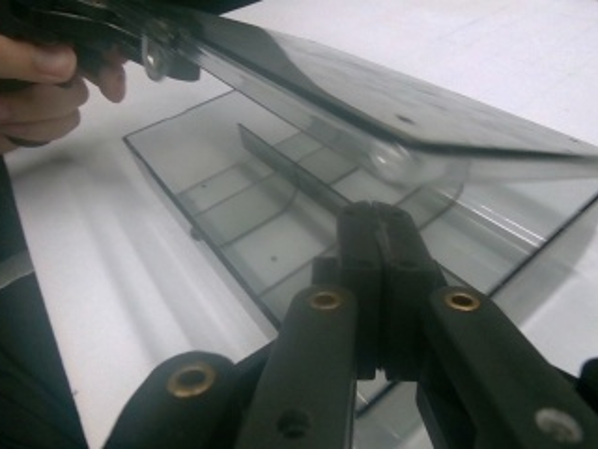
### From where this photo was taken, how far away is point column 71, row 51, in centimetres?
20.3 centimetres

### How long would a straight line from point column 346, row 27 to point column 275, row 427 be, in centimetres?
42.2 centimetres

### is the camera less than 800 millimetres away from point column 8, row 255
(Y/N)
N

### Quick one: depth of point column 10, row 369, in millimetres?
278 millimetres

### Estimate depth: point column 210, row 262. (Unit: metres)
0.198 metres

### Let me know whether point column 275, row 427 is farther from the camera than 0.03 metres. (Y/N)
Y

